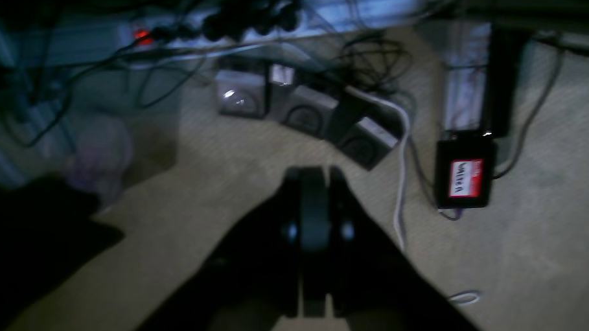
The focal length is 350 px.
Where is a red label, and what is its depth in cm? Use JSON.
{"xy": [465, 179], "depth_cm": 70.8}
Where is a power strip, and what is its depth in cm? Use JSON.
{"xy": [252, 20], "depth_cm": 58.6}
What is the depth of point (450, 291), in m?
0.95
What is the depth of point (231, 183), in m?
0.85
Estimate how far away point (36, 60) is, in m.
0.69
